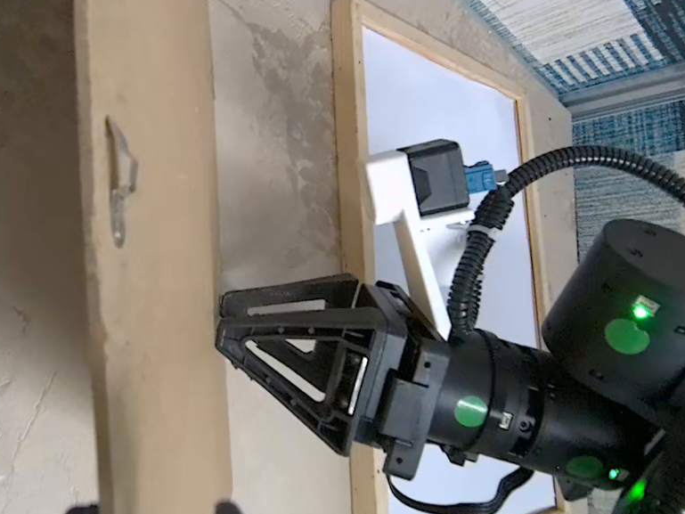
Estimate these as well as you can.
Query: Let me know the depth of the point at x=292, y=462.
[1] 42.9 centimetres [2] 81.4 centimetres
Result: 1
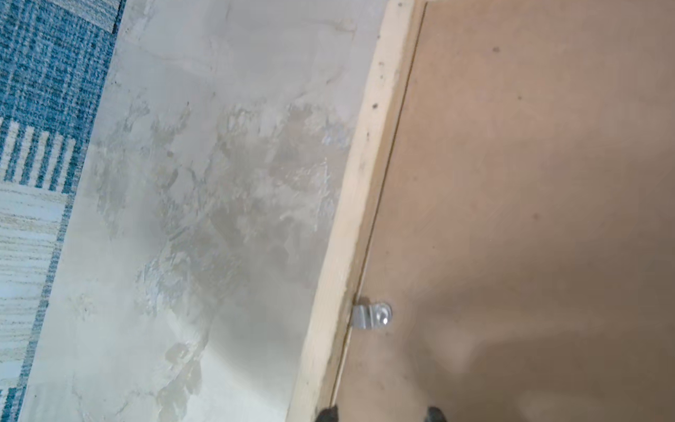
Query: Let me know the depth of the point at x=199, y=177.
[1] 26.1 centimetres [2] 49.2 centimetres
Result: 1
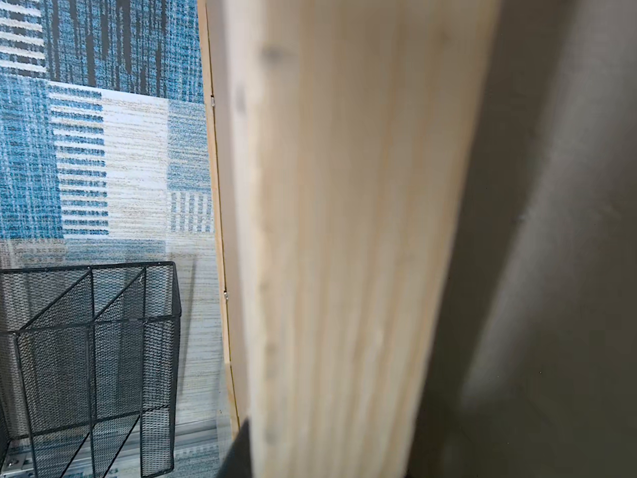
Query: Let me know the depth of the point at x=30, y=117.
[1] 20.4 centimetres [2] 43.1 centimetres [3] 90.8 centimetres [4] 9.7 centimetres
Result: 2
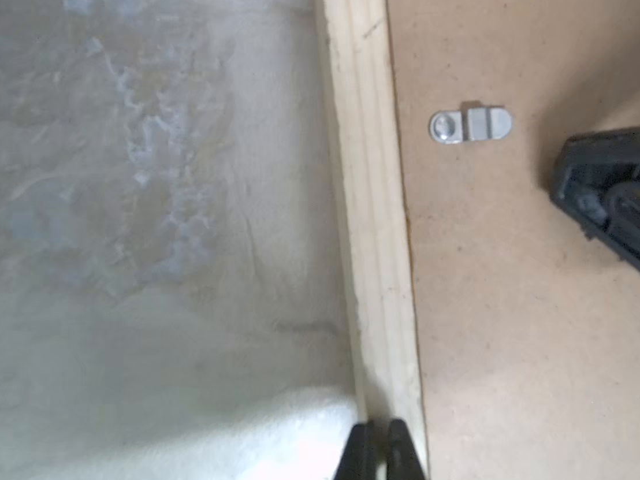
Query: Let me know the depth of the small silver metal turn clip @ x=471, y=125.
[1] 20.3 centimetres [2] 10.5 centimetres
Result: 2
